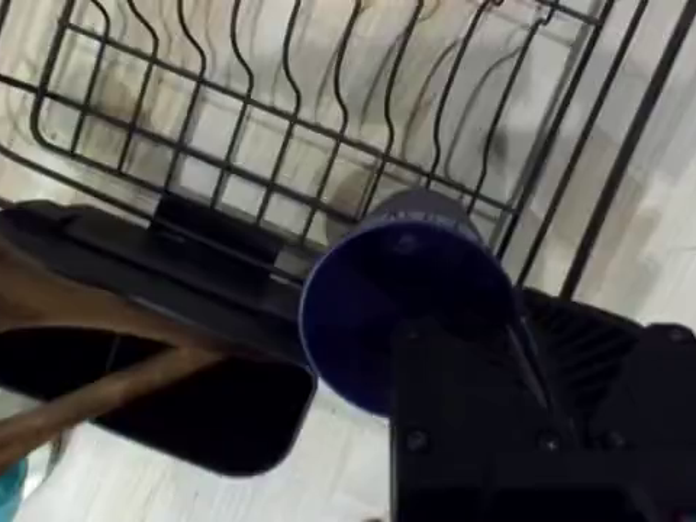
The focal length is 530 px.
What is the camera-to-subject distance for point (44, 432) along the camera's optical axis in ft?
0.610

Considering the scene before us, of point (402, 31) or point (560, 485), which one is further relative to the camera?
point (402, 31)

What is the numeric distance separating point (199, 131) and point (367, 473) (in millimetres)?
233

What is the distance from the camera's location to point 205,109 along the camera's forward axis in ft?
1.034

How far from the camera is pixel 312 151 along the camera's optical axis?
315 millimetres

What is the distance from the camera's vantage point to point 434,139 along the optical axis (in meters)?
0.307

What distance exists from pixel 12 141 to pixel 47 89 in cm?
3.9

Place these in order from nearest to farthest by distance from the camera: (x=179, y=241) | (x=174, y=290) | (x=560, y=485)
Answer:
(x=560, y=485) < (x=174, y=290) < (x=179, y=241)

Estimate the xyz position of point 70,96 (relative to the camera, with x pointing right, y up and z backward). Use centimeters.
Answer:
(-16.1, 9.6, -31.9)

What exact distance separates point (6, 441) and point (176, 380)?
0.063m

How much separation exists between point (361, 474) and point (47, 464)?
0.194m

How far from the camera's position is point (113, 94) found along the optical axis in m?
0.317

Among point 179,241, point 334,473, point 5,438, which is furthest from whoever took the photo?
point 334,473

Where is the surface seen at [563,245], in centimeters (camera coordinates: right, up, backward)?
(13.0, 0.9, -31.2)

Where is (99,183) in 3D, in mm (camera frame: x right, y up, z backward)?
(-147, 46, -323)

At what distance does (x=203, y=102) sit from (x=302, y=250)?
0.341 feet

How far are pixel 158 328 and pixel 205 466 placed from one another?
0.055 metres

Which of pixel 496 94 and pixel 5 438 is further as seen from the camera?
pixel 496 94

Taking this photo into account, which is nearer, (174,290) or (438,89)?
(174,290)

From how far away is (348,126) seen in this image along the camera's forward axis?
312 mm

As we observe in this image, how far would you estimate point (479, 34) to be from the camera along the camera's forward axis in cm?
30.2

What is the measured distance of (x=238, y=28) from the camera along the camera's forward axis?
12.20 inches

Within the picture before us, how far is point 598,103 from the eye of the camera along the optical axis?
0.257 m
